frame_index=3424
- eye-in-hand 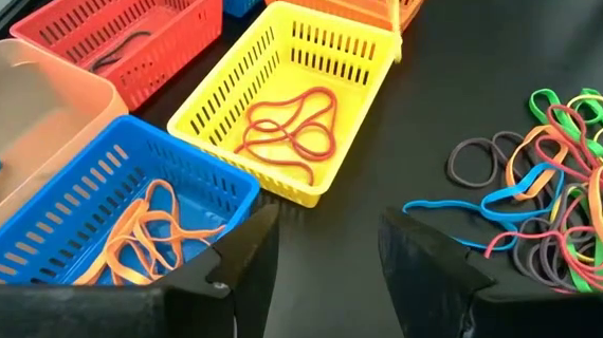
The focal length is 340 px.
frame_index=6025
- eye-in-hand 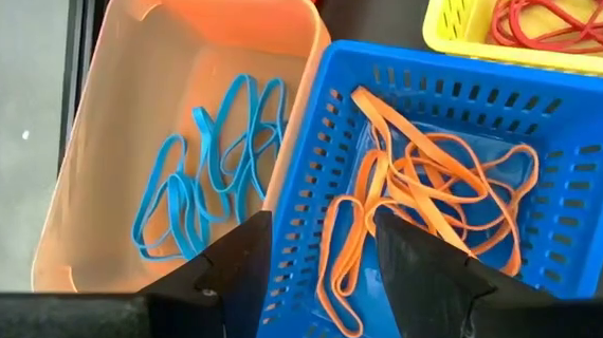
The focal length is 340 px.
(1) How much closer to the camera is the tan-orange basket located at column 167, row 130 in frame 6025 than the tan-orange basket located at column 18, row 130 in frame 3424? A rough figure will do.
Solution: 2 inches.
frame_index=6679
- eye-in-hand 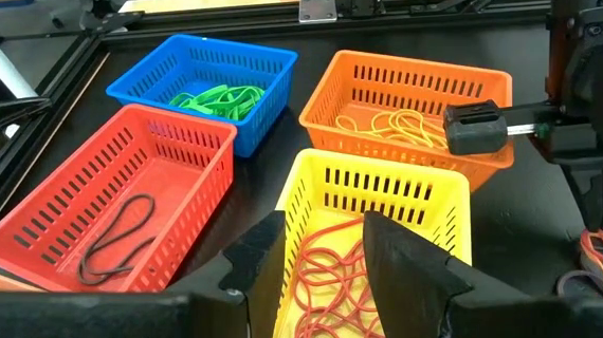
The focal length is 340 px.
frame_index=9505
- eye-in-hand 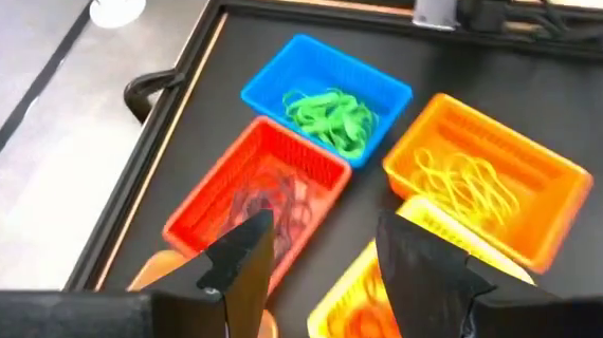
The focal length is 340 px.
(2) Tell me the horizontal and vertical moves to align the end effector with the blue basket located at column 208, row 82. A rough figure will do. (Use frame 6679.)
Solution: Left by 4 inches, up by 0 inches.
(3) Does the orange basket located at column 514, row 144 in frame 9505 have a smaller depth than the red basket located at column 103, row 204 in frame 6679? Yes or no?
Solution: No.
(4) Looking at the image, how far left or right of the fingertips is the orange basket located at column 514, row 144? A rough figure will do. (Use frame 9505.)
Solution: Right by 8 inches.
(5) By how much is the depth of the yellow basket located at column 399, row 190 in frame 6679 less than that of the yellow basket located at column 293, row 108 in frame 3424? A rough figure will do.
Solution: 2 inches.
